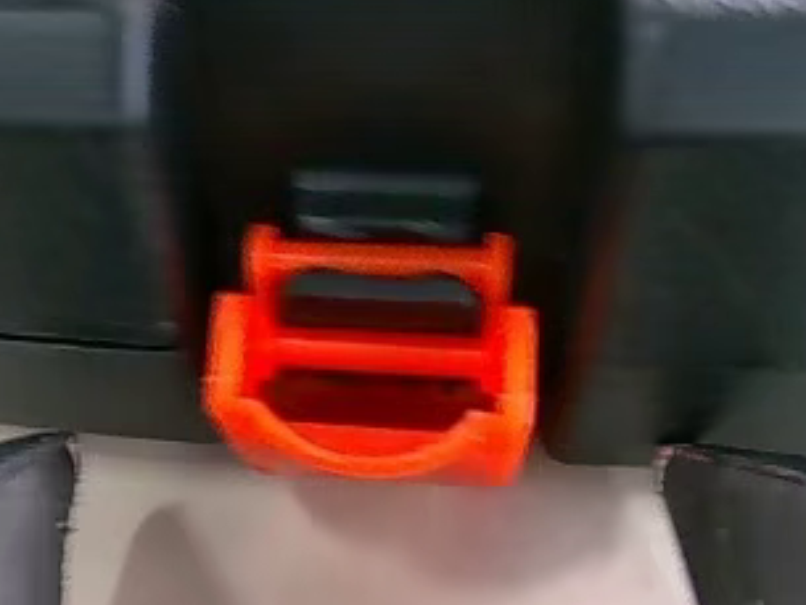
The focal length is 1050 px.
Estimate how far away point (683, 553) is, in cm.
10.0
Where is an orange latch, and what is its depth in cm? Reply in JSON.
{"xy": [379, 397], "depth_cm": 9.9}
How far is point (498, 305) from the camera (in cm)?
9.2
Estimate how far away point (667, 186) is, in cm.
7.6
